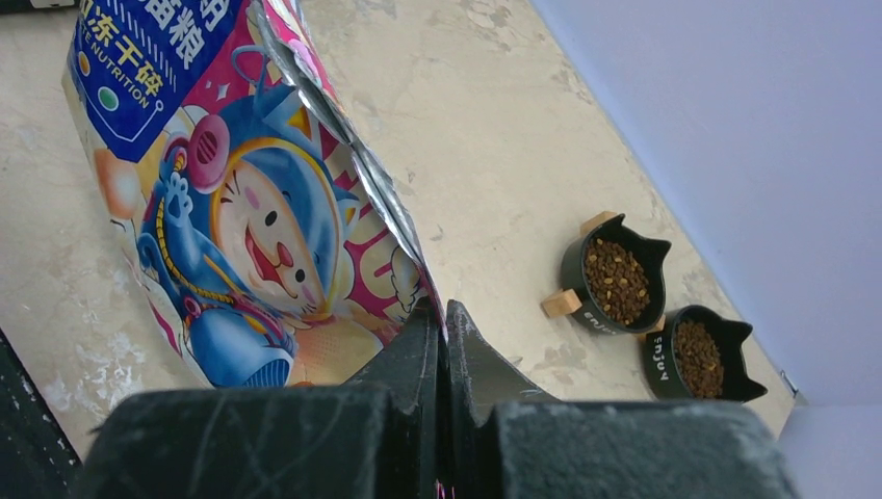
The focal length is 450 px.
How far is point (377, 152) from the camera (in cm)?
47.6
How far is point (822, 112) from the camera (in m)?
0.519
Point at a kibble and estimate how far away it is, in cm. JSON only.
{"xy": [614, 270], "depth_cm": 52.0}
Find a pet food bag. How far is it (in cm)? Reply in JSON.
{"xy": [261, 220], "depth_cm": 17.7}
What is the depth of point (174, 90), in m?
0.199
